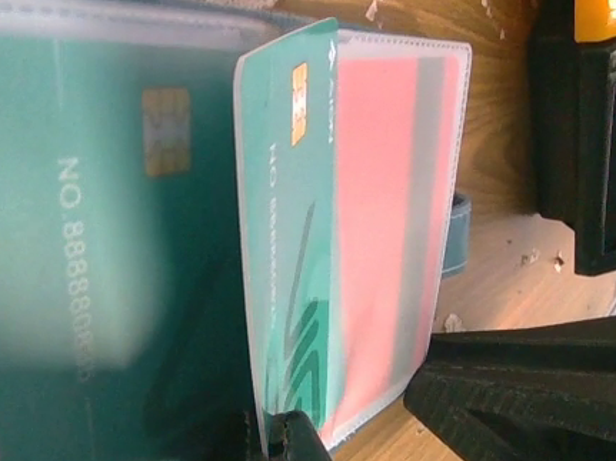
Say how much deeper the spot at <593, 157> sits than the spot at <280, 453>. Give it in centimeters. 14.5 cm.
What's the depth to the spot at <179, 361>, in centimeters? 8.3 cm.
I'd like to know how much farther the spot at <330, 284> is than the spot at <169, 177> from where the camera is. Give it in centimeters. 3.4 cm.
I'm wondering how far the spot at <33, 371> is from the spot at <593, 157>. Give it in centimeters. 22.4 cm.
